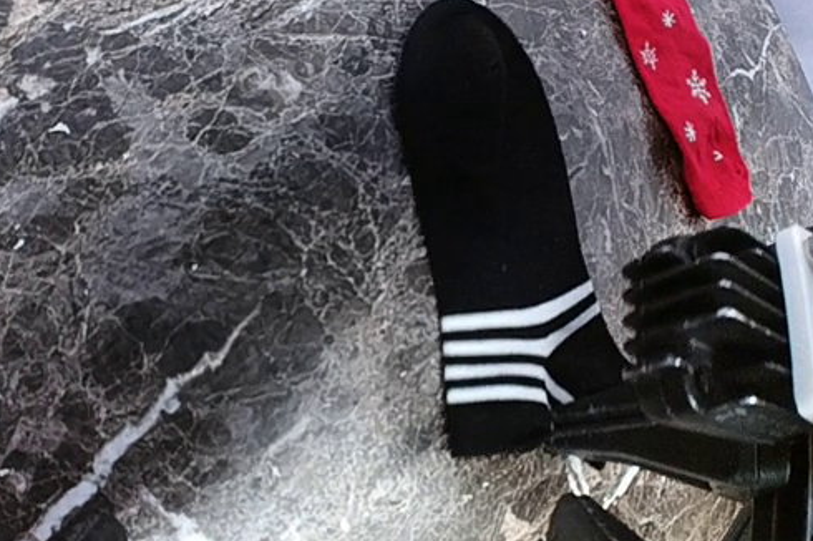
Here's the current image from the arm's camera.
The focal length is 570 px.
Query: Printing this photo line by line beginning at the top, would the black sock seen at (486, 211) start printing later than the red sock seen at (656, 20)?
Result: Yes
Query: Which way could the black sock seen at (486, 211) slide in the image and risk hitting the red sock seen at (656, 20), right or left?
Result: Right
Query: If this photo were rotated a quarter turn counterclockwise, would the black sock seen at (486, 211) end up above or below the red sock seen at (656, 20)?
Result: Below
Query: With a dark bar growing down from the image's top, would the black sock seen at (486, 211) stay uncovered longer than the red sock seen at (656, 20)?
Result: Yes
